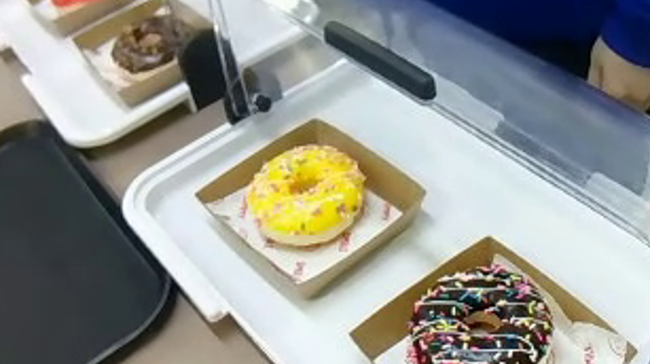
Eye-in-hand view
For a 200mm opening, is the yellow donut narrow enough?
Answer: Yes.
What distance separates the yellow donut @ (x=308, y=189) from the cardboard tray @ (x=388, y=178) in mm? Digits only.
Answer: 65
